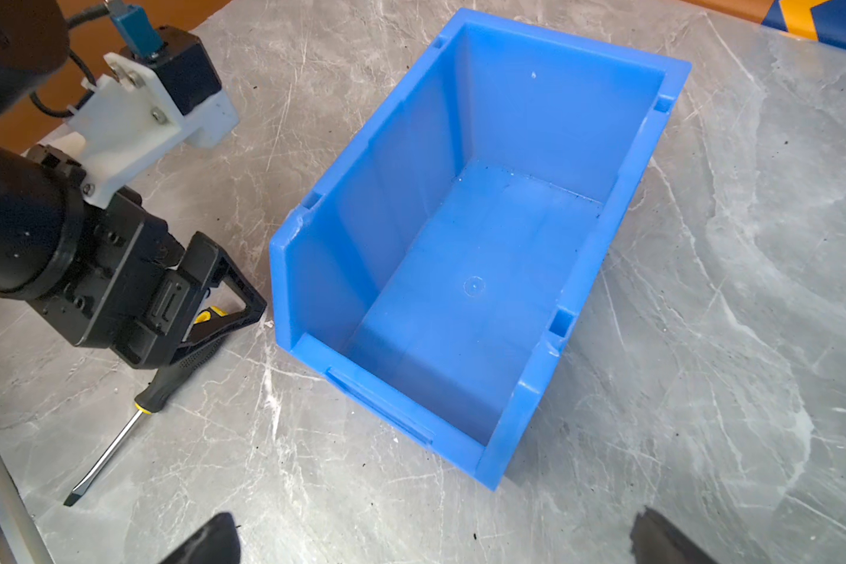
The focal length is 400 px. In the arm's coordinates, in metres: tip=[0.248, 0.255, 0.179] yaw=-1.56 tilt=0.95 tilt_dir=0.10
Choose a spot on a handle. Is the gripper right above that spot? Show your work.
Handle: pixel (352, 391)
Going straight down, the gripper lands at: (468, 525)
Offset right in the picture ≈ -0.065 m
Offset up in the picture ≈ 0.069 m
Picture right, in the arm's axes = (cos(yaw), sin(yaw)) = (cos(-1.56), sin(-1.56)) = (0.011, -1.000)
Picture up, in the arm's axes = (-sin(yaw), cos(yaw)) = (1.000, 0.011)
Move = offset right × picture right + offset up × picture up = -0.065 × (0.011, -1.000) + 0.069 × (1.000, 0.011) = (0.068, 0.066) m
Goal = tip + move = (0.248, 0.255) + (0.068, 0.066) = (0.316, 0.321) m
Length of the move = √(0.068² + 0.066²) = 0.095 m
Lined up (within 0.02 m)? 0.095 ≥ 0.02, so no
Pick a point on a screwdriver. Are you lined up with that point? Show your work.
Screwdriver: pixel (151, 395)
Going straight down, the gripper lands at: (468, 525)
Offset right in the picture ≈ -0.226 m
Offset up in the picture ≈ 0.080 m
Picture right, in the arm's axes = (cos(yaw), sin(yaw)) = (cos(-1.56), sin(-1.56)) = (0.011, -1.000)
Picture up, in the arm's axes = (-sin(yaw), cos(yaw)) = (1.000, 0.011)
Move = offset right × picture right + offset up × picture up = -0.226 × (0.011, -1.000) + 0.080 × (1.000, 0.011) = (0.078, 0.227) m
Goal = tip + move = (0.248, 0.255) + (0.078, 0.227) = (0.326, 0.482) m
Length of the move = √(0.078² + 0.227²) = 0.240 m
Lined up (within 0.02 m)? 0.240 ≥ 0.02, so no
